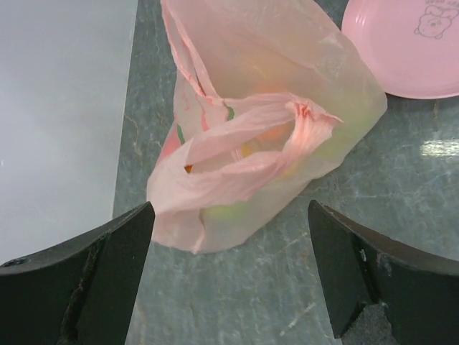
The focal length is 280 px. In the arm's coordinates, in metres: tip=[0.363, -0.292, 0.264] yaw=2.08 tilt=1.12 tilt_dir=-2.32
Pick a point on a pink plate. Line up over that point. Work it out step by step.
Pink plate: pixel (405, 39)
Spot straight below the gripper: (338, 212)
Offset right in the image ≈ 0.092 m
Offset up in the image ≈ 0.204 m
Image right, in the arm's axes = (cos(yaw), sin(yaw)) = (cos(2.08), sin(2.08)) = (-0.487, 0.873)
Image up, in the arm's axes = (-sin(yaw), cos(yaw)) = (-0.873, -0.487)
Move = offset right × image right + offset up × image up = 0.092 × (-0.487, 0.873) + 0.204 × (-0.873, -0.487) = (-0.223, -0.019) m
New position = tip + move = (0.363, -0.292) + (-0.223, -0.019) = (0.140, -0.311) m
Length of the move = √((-0.223)² + (-0.019)²) = 0.224 m
Lined up to begin with (within 0.02 m)? 0.224 ≥ 0.02, so no
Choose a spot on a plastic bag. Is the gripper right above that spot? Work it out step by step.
Plastic bag: pixel (259, 52)
Spot straight below the gripper: (338, 212)
Offset right in the image ≈ -0.028 m
Offset up in the image ≈ 0.149 m
Image right, in the arm's axes = (cos(yaw), sin(yaw)) = (cos(2.08), sin(2.08)) = (-0.487, 0.873)
Image up, in the arm's axes = (-sin(yaw), cos(yaw)) = (-0.873, -0.487)
Move = offset right × image right + offset up × image up = -0.028 × (-0.487, 0.873) + 0.149 × (-0.873, -0.487) = (-0.116, -0.097) m
New position = tip + move = (0.363, -0.292) + (-0.116, -0.097) = (0.247, -0.389) m
Length of the move = √((-0.116)² + (-0.097)²) = 0.151 m
Lined up (within 0.02 m)? 0.151 ≥ 0.02, so no
